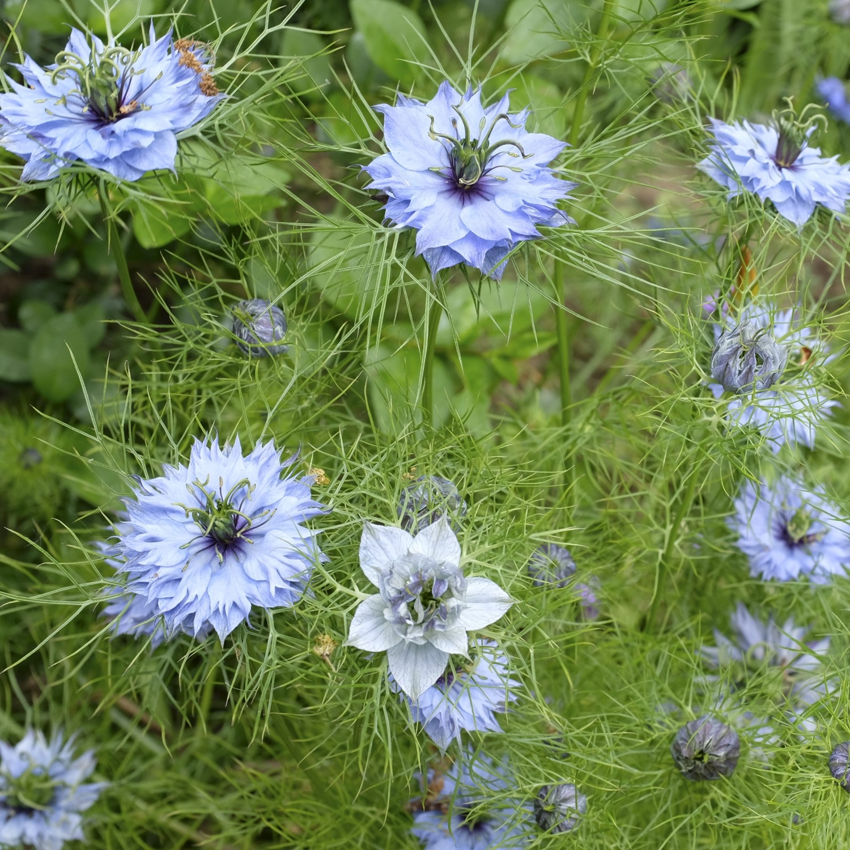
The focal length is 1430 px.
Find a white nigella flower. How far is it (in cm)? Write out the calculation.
Position in the image: (420, 602)
Opposite edges: (409, 534), (428, 687)
Span in pixels = √((428 - 409)² + (687 - 534)²) = 154 px
Actual span ≈ 3.2 cm
Depth = focal length × actual span / span in pixels = 1430 × 3.2 / 154 = 29.7 cm
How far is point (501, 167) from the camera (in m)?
0.31
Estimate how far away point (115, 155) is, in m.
0.32
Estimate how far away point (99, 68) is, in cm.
32.4
